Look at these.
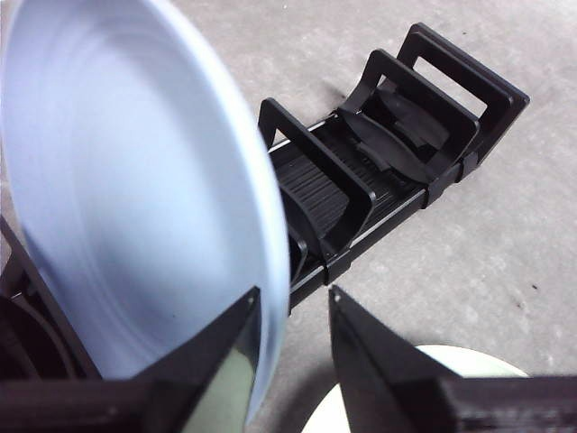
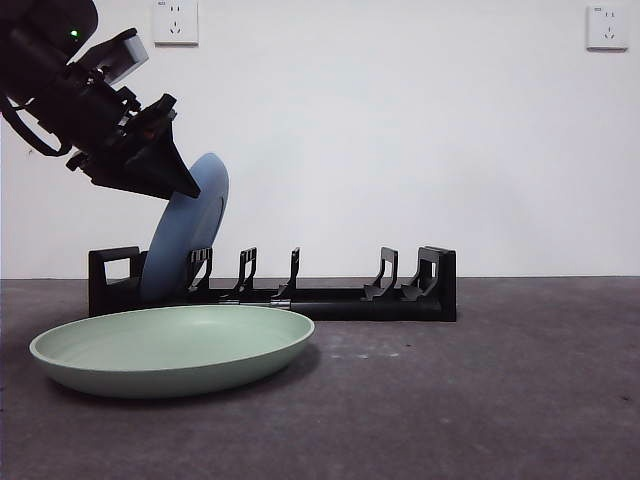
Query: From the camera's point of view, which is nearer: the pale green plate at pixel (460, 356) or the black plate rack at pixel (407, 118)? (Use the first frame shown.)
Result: The pale green plate
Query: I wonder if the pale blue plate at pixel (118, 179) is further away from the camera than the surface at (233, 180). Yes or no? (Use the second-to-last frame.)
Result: Yes
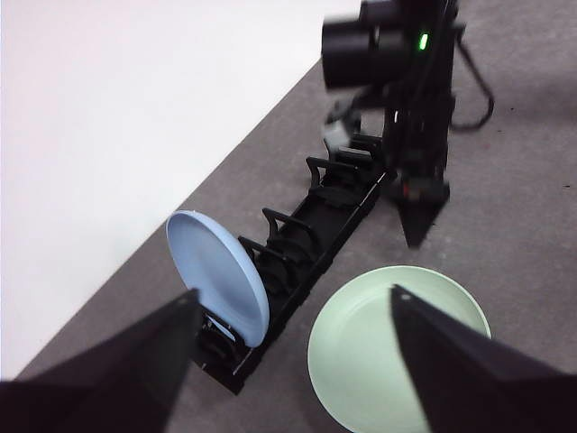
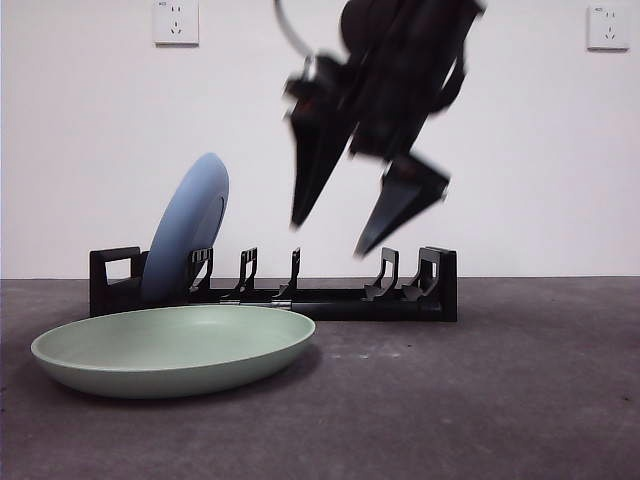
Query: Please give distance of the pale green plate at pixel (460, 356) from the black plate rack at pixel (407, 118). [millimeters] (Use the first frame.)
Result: Around 202 millimeters
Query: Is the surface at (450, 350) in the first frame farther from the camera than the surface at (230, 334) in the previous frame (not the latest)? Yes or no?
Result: No
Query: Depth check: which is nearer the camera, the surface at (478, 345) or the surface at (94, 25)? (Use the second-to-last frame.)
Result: The surface at (478, 345)
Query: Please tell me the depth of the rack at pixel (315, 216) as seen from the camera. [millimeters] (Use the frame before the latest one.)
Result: Around 660 millimeters
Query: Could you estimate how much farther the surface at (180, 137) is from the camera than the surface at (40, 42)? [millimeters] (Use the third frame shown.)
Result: Around 202 millimeters
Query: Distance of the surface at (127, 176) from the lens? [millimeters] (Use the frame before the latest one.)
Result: Around 781 millimeters
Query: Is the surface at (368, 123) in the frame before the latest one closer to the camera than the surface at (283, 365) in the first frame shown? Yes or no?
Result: No
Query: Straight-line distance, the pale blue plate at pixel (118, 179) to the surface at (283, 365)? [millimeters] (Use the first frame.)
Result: Around 147 millimeters
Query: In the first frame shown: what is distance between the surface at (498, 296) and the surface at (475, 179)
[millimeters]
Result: Around 116 millimeters
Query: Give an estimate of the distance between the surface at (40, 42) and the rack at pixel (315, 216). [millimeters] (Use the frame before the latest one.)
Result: Around 507 millimeters
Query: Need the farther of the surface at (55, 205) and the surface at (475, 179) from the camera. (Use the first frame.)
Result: The surface at (475, 179)
